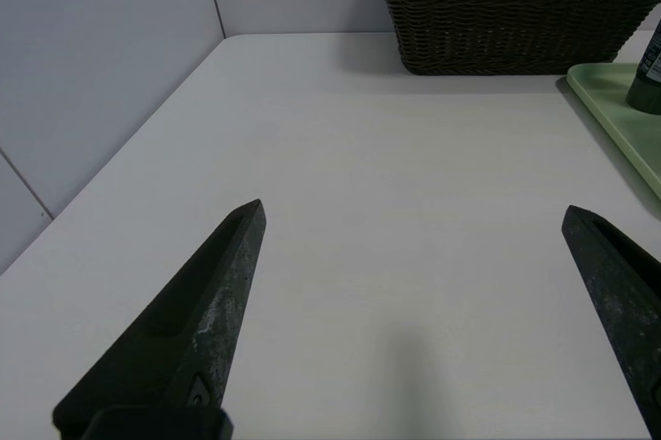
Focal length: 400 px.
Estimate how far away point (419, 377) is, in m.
0.19
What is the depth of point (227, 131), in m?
0.37
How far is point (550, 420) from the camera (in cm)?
17.2
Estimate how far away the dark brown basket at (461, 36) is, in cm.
41.2
